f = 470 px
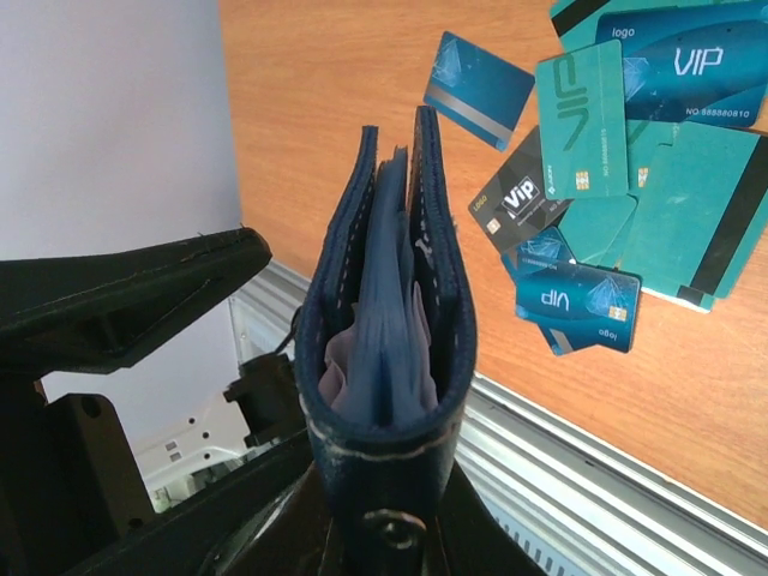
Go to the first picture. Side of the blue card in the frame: right.
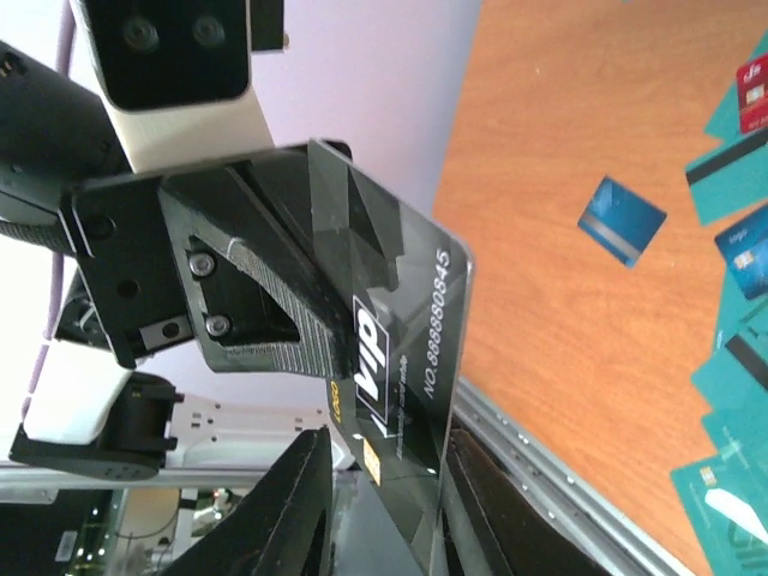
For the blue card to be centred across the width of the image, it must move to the left.
